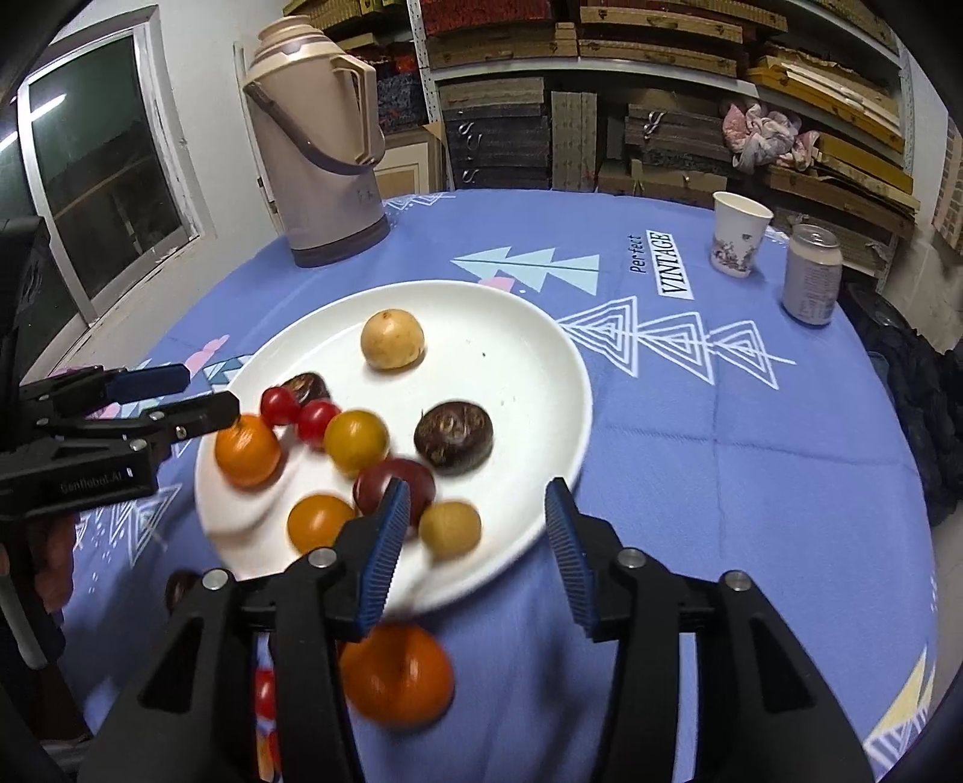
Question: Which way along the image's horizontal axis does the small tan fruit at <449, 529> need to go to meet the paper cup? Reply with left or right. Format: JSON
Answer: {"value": "right"}

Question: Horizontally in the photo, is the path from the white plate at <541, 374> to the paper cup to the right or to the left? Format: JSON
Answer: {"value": "right"}

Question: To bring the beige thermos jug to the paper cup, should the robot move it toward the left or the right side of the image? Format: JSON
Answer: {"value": "right"}

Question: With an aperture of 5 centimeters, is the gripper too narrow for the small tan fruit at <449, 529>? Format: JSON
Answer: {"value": false}

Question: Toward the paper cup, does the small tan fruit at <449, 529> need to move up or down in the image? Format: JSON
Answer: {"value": "up"}

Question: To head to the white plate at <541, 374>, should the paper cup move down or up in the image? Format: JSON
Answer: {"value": "down"}

